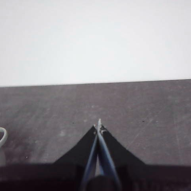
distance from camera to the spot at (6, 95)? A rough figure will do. Around 787 mm
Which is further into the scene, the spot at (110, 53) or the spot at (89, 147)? The spot at (110, 53)
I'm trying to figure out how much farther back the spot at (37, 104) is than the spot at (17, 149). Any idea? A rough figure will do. Around 195 mm
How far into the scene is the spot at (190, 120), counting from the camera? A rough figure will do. Around 541 mm
